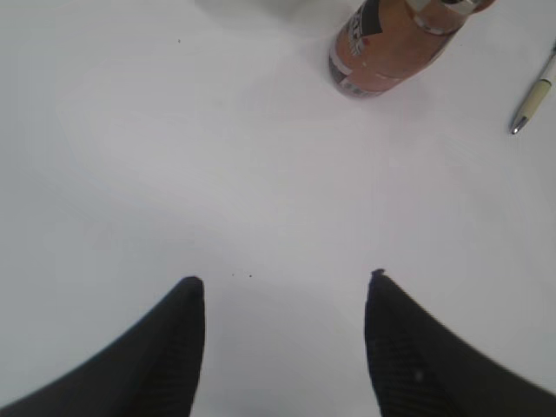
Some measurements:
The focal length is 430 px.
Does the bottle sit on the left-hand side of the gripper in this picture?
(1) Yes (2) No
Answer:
(2) No
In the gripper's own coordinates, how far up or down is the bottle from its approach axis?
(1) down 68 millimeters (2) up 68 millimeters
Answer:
(2) up 68 millimeters
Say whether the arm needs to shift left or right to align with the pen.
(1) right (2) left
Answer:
(1) right
